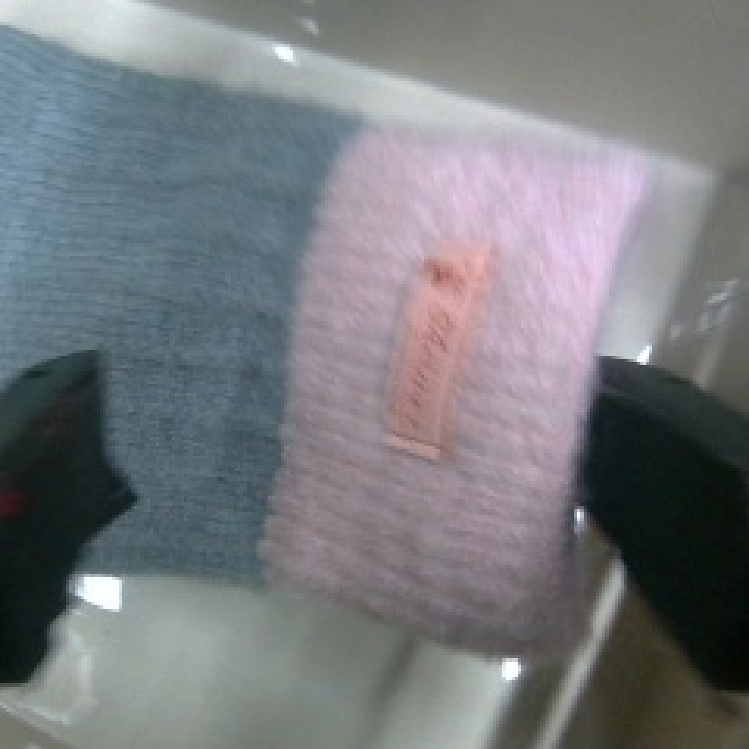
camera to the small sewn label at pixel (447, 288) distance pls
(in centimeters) 9.2 cm.
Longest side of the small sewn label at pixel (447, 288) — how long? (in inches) 1.1 in.
